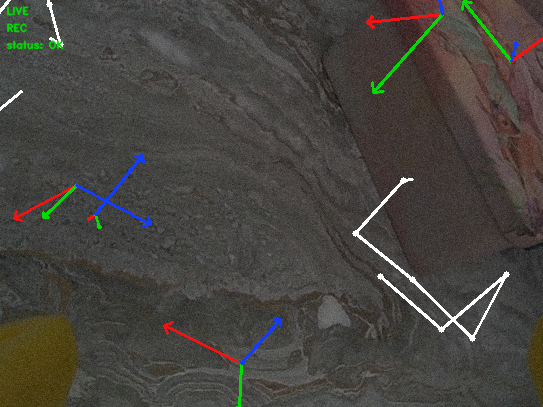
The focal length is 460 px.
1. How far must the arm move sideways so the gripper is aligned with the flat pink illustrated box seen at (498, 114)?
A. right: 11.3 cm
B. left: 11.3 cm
A
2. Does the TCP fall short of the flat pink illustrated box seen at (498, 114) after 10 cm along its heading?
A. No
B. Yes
B
